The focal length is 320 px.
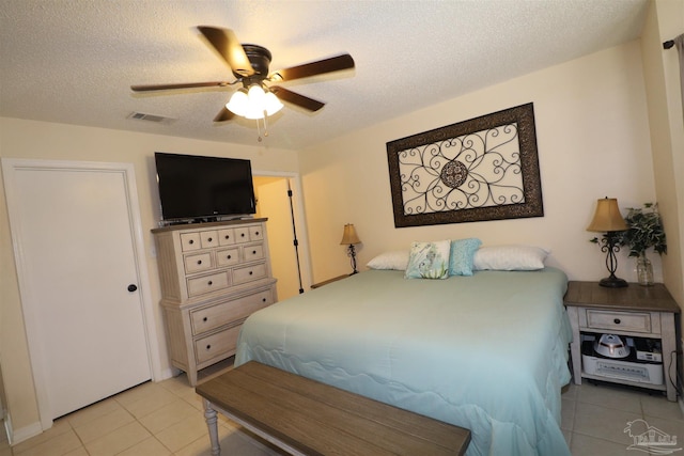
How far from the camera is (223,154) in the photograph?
12.3 ft

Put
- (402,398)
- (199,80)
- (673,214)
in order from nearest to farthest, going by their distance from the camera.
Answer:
(402,398) → (673,214) → (199,80)

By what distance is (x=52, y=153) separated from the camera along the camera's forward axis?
2609mm

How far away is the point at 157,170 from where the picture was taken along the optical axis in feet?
9.78

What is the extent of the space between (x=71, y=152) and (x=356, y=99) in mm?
2518

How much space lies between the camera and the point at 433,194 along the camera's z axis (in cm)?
335

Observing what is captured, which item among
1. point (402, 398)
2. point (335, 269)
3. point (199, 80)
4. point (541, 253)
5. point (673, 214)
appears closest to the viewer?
point (402, 398)

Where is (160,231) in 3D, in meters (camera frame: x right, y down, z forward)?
(-1.73, 0.03, 3.00)

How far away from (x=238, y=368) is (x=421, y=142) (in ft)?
8.90

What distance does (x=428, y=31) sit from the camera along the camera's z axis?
1896mm

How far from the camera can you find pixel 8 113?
2363mm

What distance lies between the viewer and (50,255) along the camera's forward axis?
2.58 metres

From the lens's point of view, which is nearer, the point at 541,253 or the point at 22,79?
the point at 22,79

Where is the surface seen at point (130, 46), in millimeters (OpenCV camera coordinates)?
(-1163, -1001, 1737)

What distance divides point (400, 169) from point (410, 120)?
53cm

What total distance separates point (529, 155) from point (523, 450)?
2.36 meters

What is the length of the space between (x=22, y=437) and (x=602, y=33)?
5.04m

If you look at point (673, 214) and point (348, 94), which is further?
point (348, 94)

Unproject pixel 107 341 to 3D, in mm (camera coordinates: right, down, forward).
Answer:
(-2123, 1025, 2854)

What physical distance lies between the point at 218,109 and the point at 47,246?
1786 millimetres

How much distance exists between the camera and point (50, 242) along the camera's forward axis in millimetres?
2588

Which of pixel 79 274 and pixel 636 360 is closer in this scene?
pixel 636 360

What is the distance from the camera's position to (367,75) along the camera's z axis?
95.1 inches
